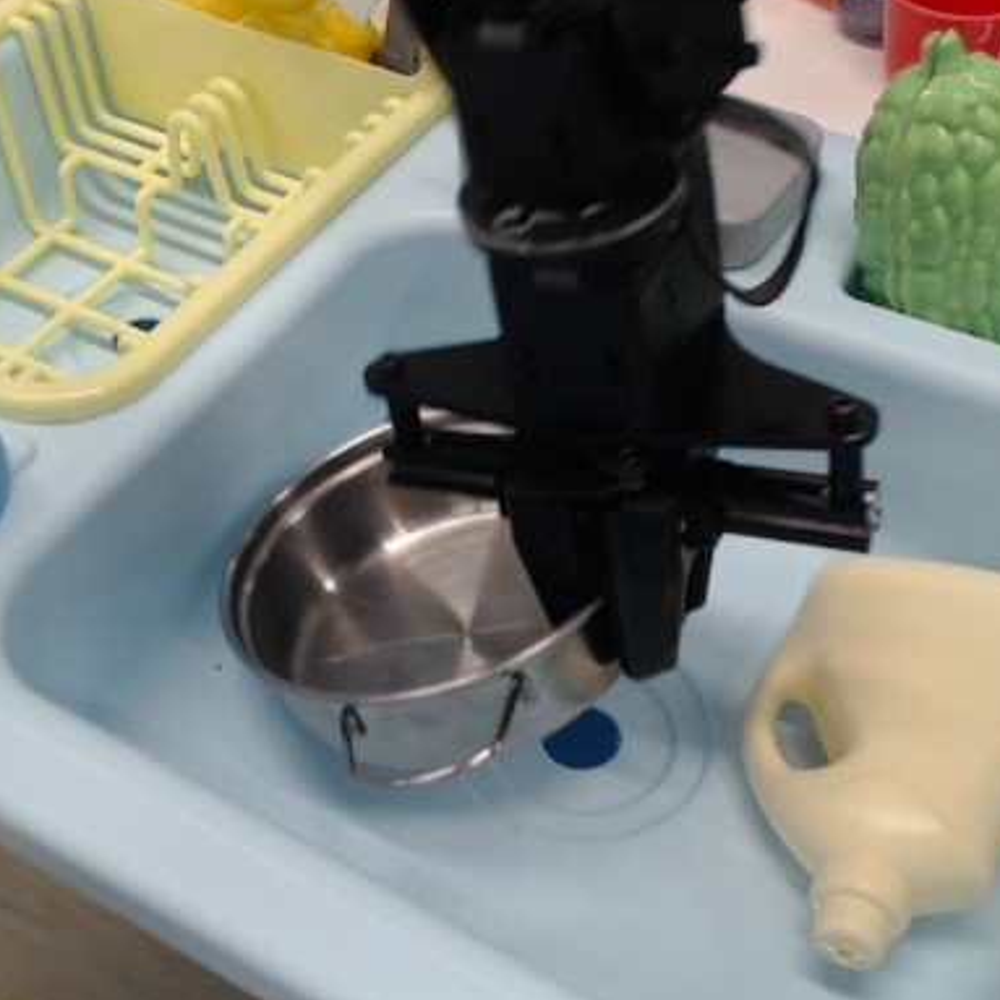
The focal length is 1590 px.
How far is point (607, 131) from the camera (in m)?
0.26
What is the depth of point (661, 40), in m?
0.25
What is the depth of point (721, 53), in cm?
26.7
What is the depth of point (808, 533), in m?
0.30
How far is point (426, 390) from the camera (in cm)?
31.8
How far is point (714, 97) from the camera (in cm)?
26.9
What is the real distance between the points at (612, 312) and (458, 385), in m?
0.05
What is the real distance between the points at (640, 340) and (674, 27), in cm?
5.6
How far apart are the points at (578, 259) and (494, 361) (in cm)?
5.9
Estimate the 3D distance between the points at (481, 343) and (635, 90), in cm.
8.0
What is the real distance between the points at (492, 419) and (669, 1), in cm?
9.0
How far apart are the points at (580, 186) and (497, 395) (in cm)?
6.0
